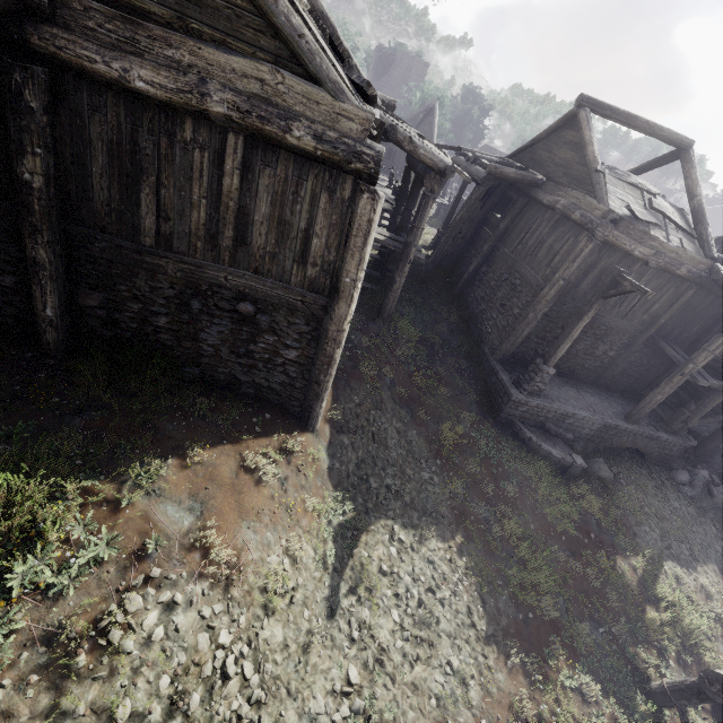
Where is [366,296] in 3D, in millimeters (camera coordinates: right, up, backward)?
(187, 2389, -13297)

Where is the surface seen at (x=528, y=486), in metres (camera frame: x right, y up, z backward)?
(5.27, -3.95, -11.43)

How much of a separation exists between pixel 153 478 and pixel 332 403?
4.38 metres

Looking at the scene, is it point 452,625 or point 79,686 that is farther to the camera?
point 452,625

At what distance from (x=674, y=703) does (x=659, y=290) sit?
12.0 metres

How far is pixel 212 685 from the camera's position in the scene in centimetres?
446

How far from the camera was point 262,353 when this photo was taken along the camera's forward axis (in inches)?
282

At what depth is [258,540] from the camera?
5.94 meters

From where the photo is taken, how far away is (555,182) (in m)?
14.2

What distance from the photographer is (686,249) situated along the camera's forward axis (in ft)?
40.8

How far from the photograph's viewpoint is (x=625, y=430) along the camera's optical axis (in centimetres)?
1348

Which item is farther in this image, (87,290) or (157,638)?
(87,290)

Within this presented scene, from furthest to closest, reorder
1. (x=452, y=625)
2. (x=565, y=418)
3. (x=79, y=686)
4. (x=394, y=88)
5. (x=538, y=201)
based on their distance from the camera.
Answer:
(x=394, y=88)
(x=538, y=201)
(x=565, y=418)
(x=452, y=625)
(x=79, y=686)

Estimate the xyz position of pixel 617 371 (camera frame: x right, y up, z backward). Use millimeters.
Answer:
(10838, -407, -15312)

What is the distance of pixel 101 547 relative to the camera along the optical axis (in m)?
4.55

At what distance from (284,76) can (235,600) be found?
7.27m

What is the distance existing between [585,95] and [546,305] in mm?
7913

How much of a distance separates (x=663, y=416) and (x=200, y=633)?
57.7 feet

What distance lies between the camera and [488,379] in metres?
13.9

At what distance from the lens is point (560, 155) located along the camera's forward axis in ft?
46.6

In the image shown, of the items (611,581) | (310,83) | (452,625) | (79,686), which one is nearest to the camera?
(79,686)

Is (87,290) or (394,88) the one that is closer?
(87,290)

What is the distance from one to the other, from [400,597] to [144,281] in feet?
26.5
